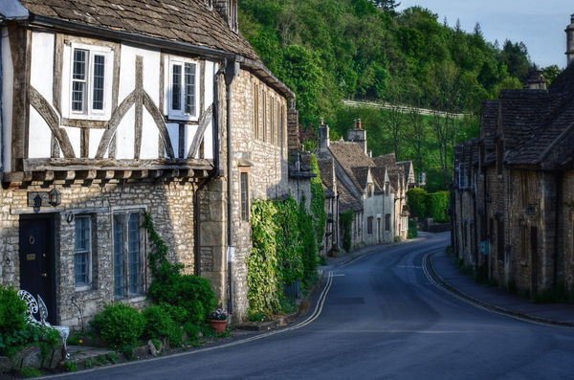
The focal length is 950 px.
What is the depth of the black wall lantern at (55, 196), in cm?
1851.6
